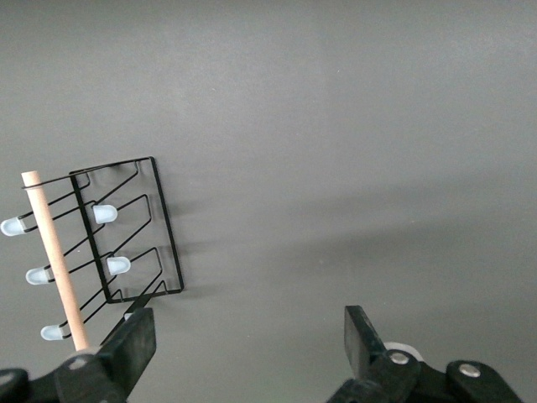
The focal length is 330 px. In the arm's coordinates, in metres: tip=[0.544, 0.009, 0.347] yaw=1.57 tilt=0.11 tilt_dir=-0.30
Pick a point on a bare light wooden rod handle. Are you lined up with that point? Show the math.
Bare light wooden rod handle: pixel (58, 263)
Spot straight below the gripper: (271, 202)
Error right in the image ~ -0.229 m
Error up in the image ~ -0.033 m
Image right, in the arm's axes = (cos(yaw), sin(yaw)) = (cos(1.57), sin(1.57)) = (0.001, 1.000)
Image up, in the arm's axes = (-sin(yaw), cos(yaw)) = (-1.000, 0.001)
Move = error right * image right + error up * image up = -0.229 * (0.001, 1.000) + (-0.033) * (-1.000, 0.001) = (0.033, -0.229) m
New position = tip + move = (0.544, 0.009) + (0.033, -0.229) = (0.577, -0.220) m
Length of the move = sqrt(0.033**2 + (-0.229)**2) = 0.231 m
Lined up (within 0.02 m)? 0.231 >= 0.02, so no
